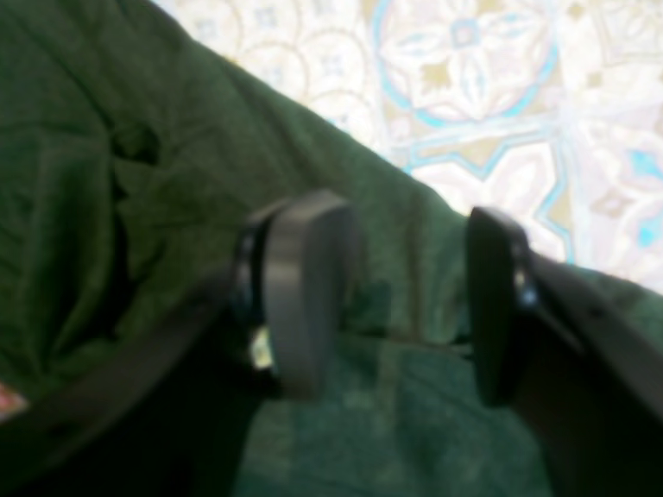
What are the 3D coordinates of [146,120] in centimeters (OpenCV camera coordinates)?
(-8.1, -5.7, 22.5)

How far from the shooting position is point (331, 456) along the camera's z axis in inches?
8.06

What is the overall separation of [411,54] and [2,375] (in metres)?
0.237

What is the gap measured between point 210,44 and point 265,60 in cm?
2.7

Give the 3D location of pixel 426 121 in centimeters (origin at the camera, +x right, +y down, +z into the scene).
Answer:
(4.4, -5.9, 21.8)

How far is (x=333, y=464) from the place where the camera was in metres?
0.204

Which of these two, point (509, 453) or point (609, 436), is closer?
point (609, 436)

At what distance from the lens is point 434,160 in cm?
21.7

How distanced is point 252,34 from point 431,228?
12.4 cm

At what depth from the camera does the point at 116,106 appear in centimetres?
22.8

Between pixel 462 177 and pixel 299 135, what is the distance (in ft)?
0.250

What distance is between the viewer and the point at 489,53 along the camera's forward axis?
21.5 cm

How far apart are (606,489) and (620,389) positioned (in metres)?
0.015

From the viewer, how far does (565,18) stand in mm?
211

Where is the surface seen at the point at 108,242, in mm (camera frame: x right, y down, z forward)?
(-97, -2, 222)

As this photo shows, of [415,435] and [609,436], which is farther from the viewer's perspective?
[415,435]

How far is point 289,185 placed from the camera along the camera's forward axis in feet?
0.705

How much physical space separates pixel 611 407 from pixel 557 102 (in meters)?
0.188

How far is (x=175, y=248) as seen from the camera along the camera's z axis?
21.1 cm

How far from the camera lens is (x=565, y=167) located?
0.682 feet

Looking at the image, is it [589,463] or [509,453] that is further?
[509,453]
